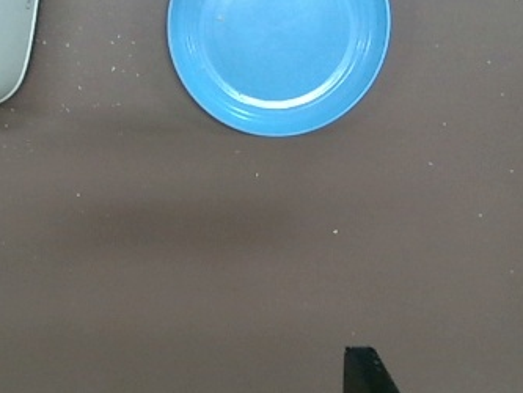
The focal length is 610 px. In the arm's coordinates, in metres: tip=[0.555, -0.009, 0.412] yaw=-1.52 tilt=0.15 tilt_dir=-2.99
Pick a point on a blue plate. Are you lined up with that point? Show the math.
Blue plate: pixel (278, 11)
Spot straight below the gripper: (186, 89)
Gap right in the image ≈ 0.087 m
Gap up in the image ≈ 0.071 m
Image right, in the arm's axes = (cos(yaw), sin(yaw)) = (cos(-1.52), sin(-1.52)) = (0.051, -0.999)
Image up, in the arm's axes = (-sin(yaw), cos(yaw)) = (0.999, 0.051)
Move = gap right × image right + gap up × image up = 0.087 × (0.051, -0.999) + 0.071 × (0.999, 0.051) = (0.075, -0.083) m
New position = tip + move = (0.555, -0.009) + (0.075, -0.083) = (0.630, -0.092) m
Distance to move = √(0.075² + (-0.083)²) = 0.112 m
Lined up (within 0.02 m)? 0.112 ≥ 0.02, so no
